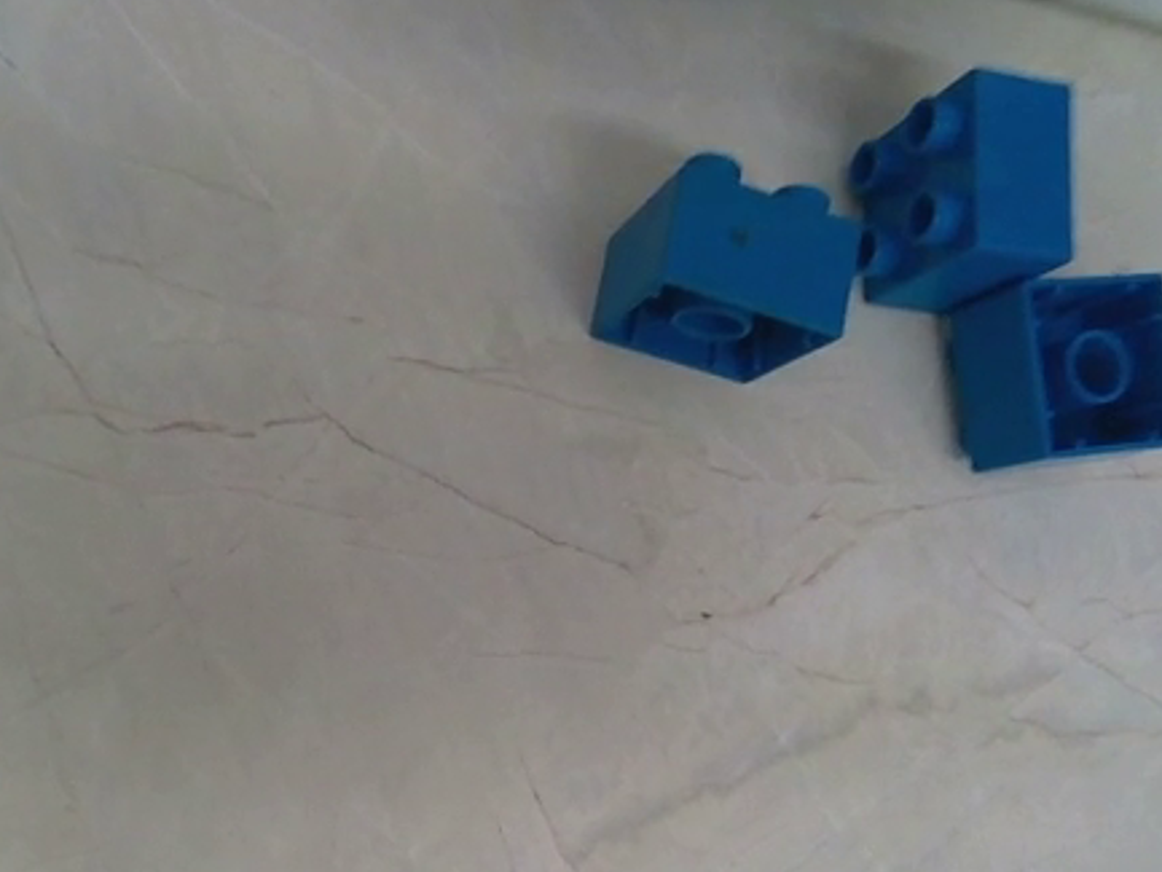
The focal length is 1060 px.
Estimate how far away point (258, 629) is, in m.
0.171
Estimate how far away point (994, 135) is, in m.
0.173
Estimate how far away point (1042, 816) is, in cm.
20.3
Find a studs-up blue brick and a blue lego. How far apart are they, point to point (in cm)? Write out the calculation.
Studs-up blue brick: at (728, 277), depth ≈ 16.0 cm
Blue lego: at (1061, 360), depth ≈ 18.6 cm
Offset in the image plane ≈ 6.6 cm
Depth offset = 18.6 - 16.0 = 2.6 cm
Straight-line distance = √(offset in the image plane² + depth offset²) = √(6.6² + 2.6²) = 7.1 cm
